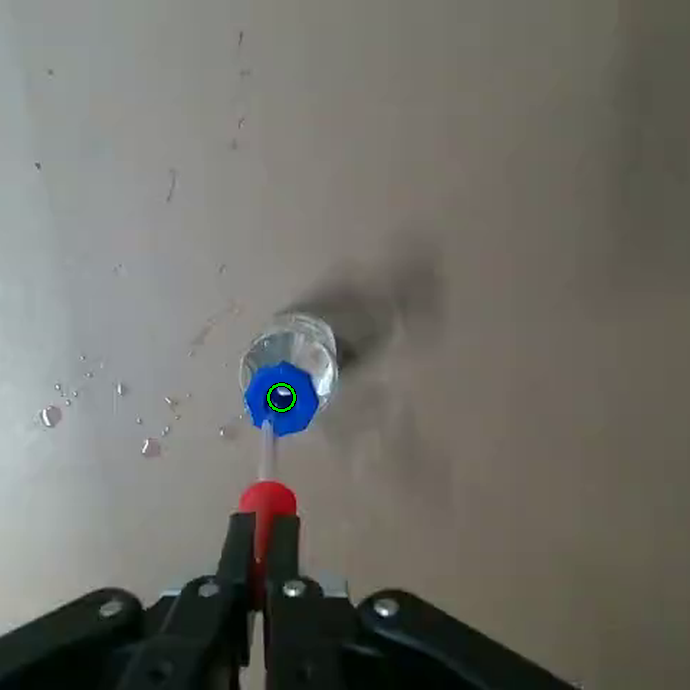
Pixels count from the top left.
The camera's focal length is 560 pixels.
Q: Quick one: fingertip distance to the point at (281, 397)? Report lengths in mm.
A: 126 mm.
